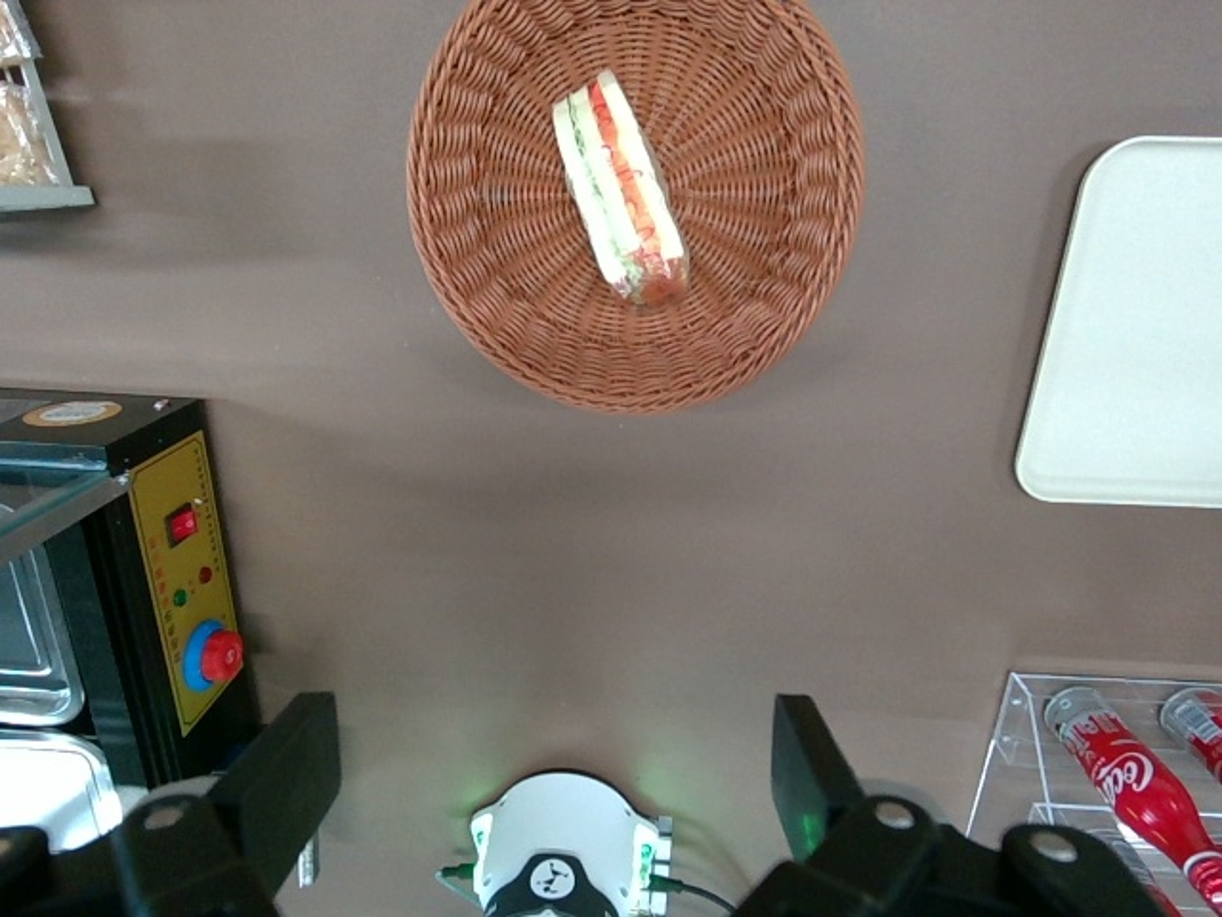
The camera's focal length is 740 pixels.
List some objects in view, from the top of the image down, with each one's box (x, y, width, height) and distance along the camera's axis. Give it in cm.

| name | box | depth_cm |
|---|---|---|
| brown wicker basket | [409, 0, 454, 413] | 49.2 |
| wrapped sandwich | [554, 71, 135, 235] | 44.2 |
| white rectangular tray | [1016, 138, 206, 368] | 56.1 |
| black yellow toy oven | [0, 390, 260, 397] | 53.3 |
| silver metal tray | [0, 546, 84, 180] | 58.8 |
| clear plastic bin | [968, 672, 254, 243] | 69.1 |
| red soda bottle | [1044, 688, 178, 227] | 54.0 |
| silver metal tray | [0, 730, 122, 122] | 61.7 |

